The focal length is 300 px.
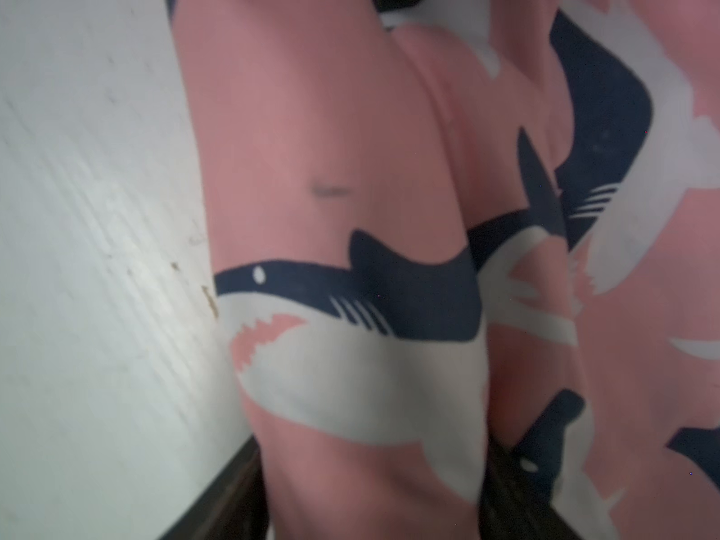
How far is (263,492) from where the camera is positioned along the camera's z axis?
0.066 metres

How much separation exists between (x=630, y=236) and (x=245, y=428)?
0.479ft

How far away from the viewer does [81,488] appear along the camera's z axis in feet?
0.281

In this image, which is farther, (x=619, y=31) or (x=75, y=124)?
(x=619, y=31)

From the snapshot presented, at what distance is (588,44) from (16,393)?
0.193 meters

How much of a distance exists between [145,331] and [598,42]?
163 millimetres

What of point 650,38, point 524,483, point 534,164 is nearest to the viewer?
point 524,483

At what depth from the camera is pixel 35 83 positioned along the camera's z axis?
0.234 ft

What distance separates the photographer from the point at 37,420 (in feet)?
0.266

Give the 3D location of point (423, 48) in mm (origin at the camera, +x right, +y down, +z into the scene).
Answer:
(15, -48, 70)

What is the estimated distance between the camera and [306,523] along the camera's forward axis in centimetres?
6.0

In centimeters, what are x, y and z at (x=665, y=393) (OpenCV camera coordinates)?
(12.0, 4.6, 11.9)

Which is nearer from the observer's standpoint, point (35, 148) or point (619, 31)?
point (35, 148)

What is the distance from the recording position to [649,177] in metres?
0.107

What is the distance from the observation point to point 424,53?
70 mm

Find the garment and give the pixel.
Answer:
(340, 366)

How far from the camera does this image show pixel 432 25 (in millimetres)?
77
